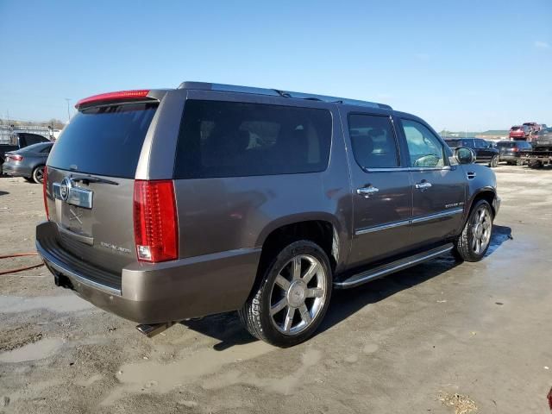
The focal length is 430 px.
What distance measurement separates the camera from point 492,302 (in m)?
4.44

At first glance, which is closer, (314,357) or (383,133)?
(314,357)

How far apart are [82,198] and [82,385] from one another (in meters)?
1.24

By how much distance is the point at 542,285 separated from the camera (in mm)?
4965

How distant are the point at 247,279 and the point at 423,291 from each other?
255 cm

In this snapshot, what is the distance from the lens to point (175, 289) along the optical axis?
2.64m

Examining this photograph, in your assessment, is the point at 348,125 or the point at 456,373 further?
the point at 348,125

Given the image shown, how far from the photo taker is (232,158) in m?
2.92

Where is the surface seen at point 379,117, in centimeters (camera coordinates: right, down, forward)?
(104, -89, 431)

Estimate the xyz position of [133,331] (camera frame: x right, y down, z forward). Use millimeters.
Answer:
(-1210, 1056, 3668)

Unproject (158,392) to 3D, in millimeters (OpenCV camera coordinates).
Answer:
(-760, 1200, 2795)

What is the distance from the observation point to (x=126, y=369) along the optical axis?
307 centimetres

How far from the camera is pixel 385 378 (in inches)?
118

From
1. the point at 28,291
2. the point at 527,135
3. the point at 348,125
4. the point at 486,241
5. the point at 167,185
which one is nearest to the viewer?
the point at 167,185

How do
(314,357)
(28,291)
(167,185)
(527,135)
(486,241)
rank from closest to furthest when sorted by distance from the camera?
(167,185), (314,357), (28,291), (486,241), (527,135)

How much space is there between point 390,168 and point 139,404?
294 centimetres

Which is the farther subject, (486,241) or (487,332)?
(486,241)

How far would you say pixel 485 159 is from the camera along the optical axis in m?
24.9

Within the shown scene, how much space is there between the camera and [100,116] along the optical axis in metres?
3.20

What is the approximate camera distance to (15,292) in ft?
14.7

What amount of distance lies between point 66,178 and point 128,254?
0.91 metres

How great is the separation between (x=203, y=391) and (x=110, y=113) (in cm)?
202

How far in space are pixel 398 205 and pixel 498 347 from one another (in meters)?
1.47
